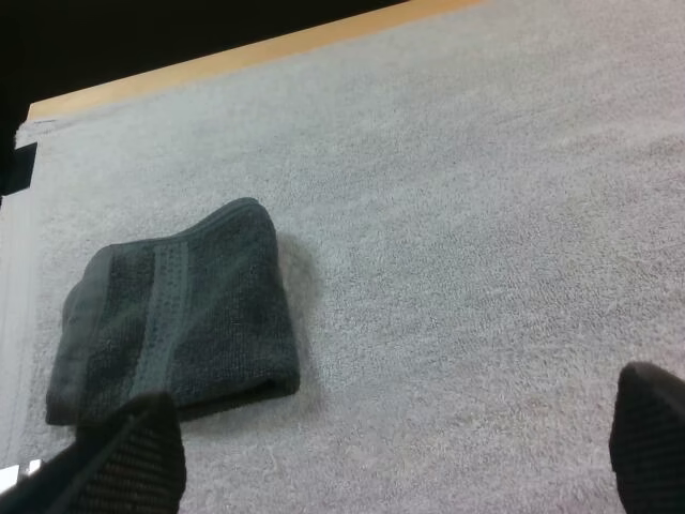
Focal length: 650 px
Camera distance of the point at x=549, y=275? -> 15.7 inches from the camera.
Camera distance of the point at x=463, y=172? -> 19.3 inches from the camera.
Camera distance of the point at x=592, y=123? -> 20.1 inches from the camera.
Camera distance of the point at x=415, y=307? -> 15.6 inches from the camera.
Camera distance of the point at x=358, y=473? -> 12.6 inches from the camera.
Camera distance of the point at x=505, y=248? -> 16.6 inches from the camera.
